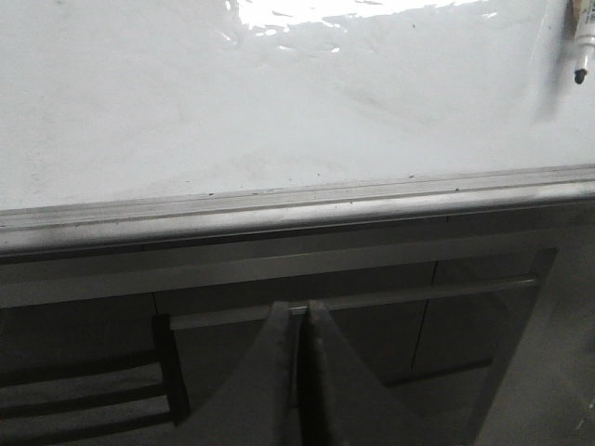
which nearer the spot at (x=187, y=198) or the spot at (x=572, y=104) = the spot at (x=187, y=198)
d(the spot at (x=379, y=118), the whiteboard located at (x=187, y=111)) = 10.1 cm
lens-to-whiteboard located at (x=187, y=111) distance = 23.2 cm
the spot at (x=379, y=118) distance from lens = 24.7 cm
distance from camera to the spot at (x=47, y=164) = 21.9 cm
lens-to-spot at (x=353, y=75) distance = 24.7 cm
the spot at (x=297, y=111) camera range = 24.0 cm
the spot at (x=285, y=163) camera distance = 23.8 cm
